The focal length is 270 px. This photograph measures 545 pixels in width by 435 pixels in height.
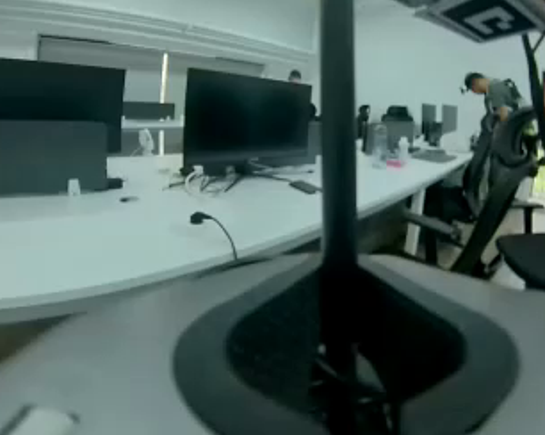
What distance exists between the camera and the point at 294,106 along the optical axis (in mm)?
1244

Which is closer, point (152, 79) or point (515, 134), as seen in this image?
point (515, 134)

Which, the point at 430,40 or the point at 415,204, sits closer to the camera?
the point at 415,204

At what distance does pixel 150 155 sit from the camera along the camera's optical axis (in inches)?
65.10

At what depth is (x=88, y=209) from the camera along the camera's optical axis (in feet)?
2.83

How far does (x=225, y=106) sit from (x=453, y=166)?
5.353ft

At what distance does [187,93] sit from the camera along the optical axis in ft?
3.06

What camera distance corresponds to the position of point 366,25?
3898 mm

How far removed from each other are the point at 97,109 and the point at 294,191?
36.43 inches

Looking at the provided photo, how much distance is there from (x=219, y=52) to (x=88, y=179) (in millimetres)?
4328

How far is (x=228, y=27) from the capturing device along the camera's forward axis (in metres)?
3.88

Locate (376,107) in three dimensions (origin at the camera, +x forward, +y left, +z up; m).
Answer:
(4.243, -1.842, 1.905)

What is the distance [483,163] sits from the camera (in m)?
1.56

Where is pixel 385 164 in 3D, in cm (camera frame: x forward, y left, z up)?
(156.9, -70.7, 30.8)

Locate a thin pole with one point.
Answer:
(337, 90)

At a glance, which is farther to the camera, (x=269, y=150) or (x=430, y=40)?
(x=430, y=40)

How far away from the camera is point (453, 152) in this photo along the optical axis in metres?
2.11

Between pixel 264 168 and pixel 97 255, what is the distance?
3.073ft
